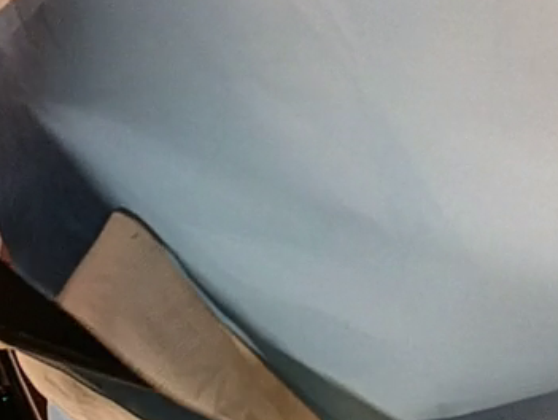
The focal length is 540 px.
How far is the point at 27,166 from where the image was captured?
0.127m

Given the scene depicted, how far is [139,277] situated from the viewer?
0.111 metres

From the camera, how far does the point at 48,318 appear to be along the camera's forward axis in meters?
0.099

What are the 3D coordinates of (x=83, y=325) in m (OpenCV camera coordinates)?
(-0.040, 0.023, 0.104)

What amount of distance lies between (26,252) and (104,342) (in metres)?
0.053

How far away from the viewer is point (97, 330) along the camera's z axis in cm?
10.4

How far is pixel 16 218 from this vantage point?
13.9 cm

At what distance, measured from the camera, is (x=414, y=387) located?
0.085 m

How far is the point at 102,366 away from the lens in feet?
0.333

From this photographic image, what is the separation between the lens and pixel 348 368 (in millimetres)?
94

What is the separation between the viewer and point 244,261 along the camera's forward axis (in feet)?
0.323

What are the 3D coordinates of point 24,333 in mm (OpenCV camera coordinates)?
(-50, 23, 96)

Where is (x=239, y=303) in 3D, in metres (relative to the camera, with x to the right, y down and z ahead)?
(-0.008, 0.019, 0.108)
